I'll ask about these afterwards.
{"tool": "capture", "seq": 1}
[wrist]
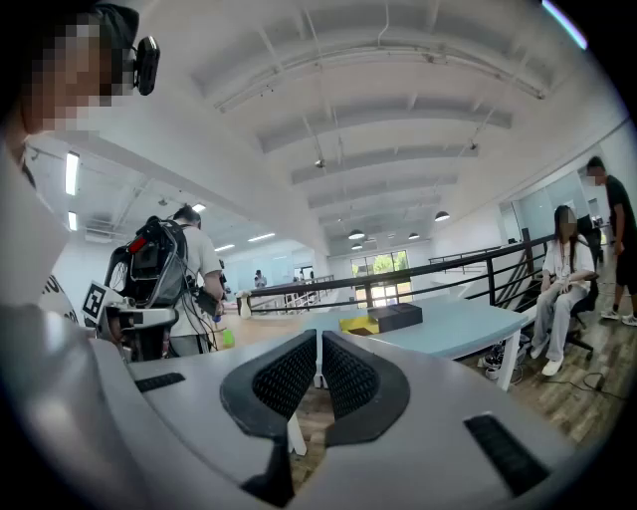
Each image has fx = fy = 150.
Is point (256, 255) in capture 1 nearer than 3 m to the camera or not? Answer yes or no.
No.

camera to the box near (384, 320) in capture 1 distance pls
0.67 m.

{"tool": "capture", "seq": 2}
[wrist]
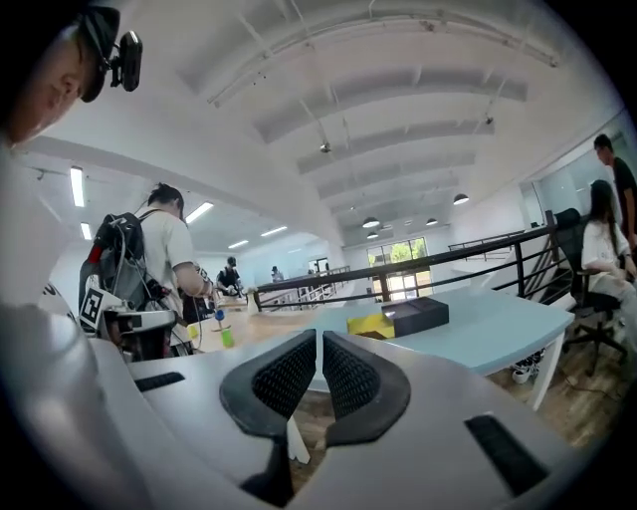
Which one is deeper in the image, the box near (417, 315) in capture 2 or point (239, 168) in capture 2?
Point (239, 168) in capture 2.

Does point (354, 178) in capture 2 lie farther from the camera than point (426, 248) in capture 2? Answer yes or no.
No.

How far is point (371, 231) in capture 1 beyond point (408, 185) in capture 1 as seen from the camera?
1.88 m.

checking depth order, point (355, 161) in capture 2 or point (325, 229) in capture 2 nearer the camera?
Point (355, 161) in capture 2.

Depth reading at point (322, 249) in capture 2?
5.52 m.

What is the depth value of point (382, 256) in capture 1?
6.00 m.

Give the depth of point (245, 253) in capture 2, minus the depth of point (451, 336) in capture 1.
5.33 m.

